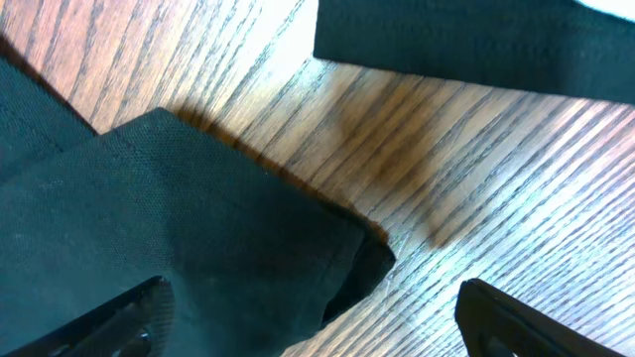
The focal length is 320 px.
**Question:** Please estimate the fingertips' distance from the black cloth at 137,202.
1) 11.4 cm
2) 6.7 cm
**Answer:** 2

